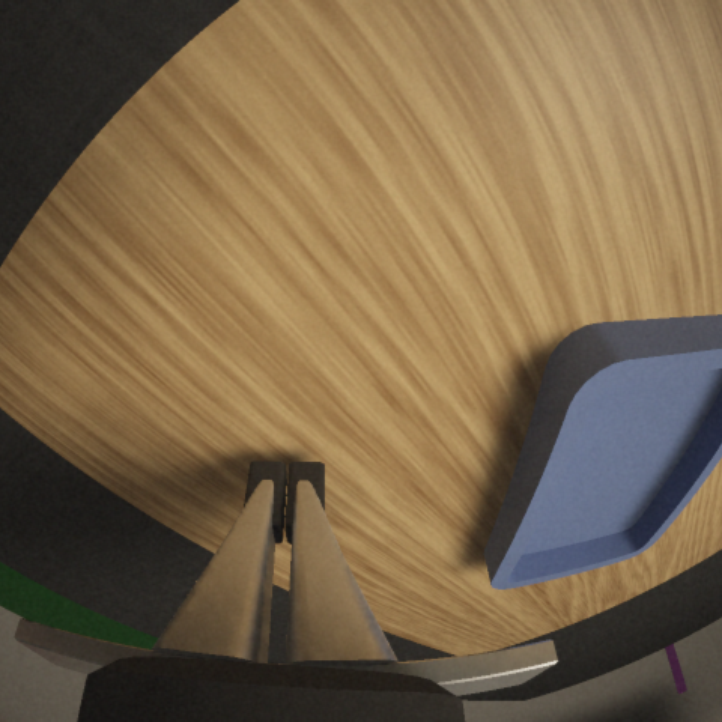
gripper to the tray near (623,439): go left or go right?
right
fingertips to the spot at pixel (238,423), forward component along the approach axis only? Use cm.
0.6
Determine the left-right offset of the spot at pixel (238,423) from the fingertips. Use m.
0.014 to the left
